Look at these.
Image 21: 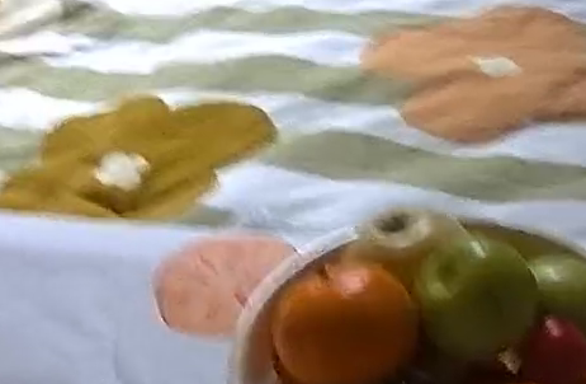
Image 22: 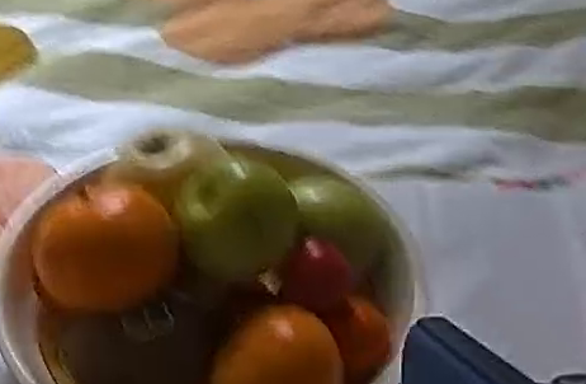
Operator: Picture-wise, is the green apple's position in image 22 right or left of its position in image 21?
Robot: left
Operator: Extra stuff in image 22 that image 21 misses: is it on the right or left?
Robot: right
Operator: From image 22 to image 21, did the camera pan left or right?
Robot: left
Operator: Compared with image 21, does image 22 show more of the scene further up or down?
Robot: down
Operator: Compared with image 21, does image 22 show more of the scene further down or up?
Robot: down
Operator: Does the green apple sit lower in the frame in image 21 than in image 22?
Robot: yes
